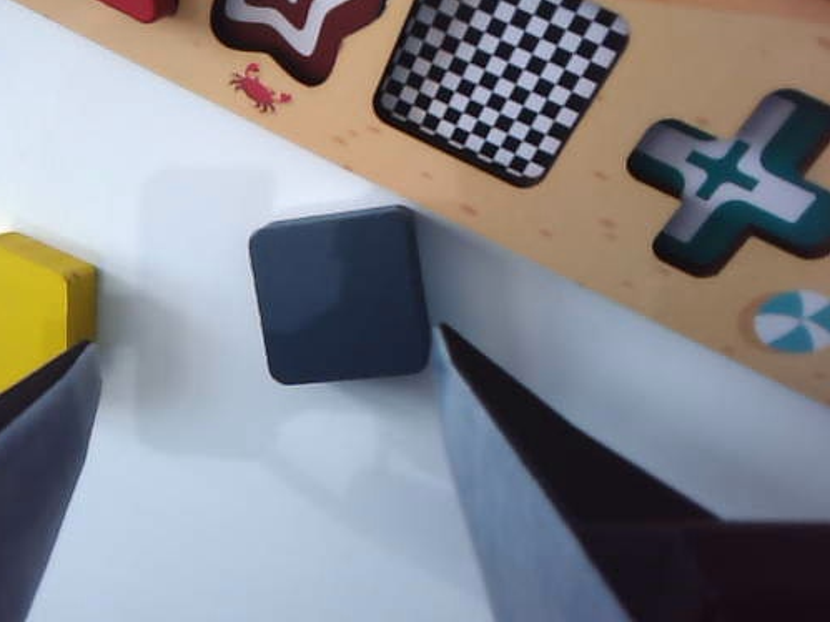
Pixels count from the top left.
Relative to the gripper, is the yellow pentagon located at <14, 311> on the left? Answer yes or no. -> Yes.
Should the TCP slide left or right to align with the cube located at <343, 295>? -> right
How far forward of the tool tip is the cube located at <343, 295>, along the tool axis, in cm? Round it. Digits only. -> 1
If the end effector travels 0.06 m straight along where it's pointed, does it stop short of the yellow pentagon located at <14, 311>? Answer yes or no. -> No.
